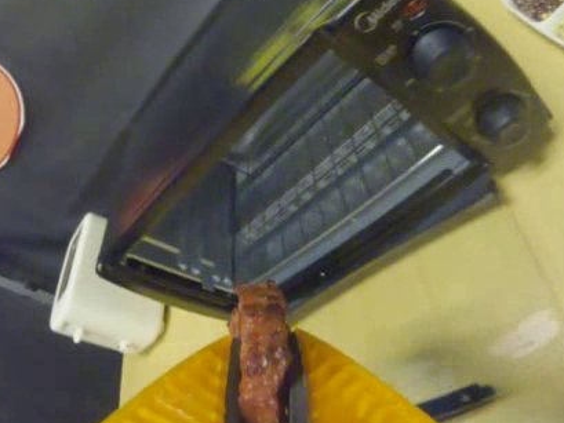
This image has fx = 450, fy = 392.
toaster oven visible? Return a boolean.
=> true
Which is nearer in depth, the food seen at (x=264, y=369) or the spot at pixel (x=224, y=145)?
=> the food seen at (x=264, y=369)
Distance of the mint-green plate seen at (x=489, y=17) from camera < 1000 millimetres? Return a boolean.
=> not found
